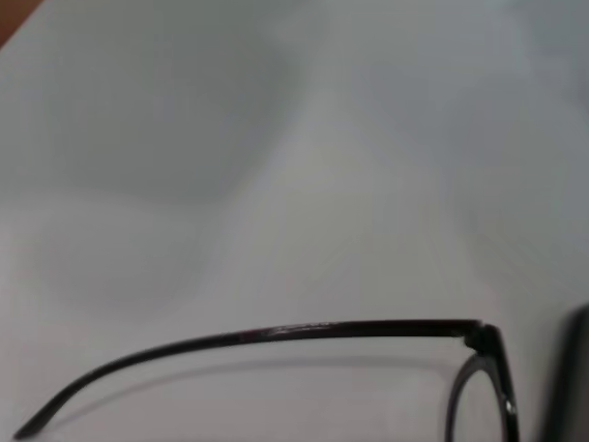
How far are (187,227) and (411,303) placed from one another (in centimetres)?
9.6

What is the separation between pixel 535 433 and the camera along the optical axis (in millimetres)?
250

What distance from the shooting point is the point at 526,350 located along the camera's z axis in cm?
26.0

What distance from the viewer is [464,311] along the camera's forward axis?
0.261 metres

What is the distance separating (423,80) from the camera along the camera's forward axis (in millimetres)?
300

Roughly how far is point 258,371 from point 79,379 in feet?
0.208

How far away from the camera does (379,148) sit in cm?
28.0

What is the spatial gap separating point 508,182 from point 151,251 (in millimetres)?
165

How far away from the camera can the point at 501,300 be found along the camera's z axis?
0.266 m

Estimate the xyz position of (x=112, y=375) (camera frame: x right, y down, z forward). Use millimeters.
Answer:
(-65, 55, 225)

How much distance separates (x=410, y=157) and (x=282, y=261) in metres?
0.079

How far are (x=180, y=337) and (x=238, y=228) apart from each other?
49 mm

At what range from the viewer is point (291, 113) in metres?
0.274

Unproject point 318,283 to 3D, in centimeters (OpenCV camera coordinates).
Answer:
(1.0, 2.5, 25.1)

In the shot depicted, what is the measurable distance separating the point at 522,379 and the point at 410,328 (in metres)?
0.049

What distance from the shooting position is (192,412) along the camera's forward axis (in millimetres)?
226

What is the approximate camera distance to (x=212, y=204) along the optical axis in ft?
0.827

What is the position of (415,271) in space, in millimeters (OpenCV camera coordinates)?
(51, 21, 262)
